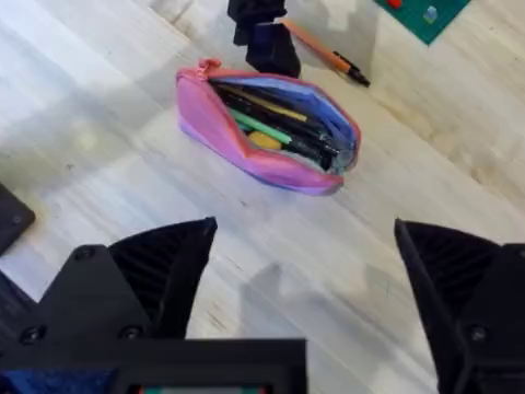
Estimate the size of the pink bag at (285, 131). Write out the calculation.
Actual size ≈ 21.4 cm
Edge pixels: (178, 105), (358, 150)
Size in the image = √((358 - 178)² + (150 - 105)²) = 186 px
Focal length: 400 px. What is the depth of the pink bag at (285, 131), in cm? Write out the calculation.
Distance = focal length × actual size / size in the image = 400 × 21.4 / 186 = 46.0 cm
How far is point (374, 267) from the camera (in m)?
0.488
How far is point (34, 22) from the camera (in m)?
0.517
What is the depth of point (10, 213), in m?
0.463
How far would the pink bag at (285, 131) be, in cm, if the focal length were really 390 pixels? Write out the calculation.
Distance = focal length × actual size / size in the image = 390 × 21.4 / 186 = 44.9 cm
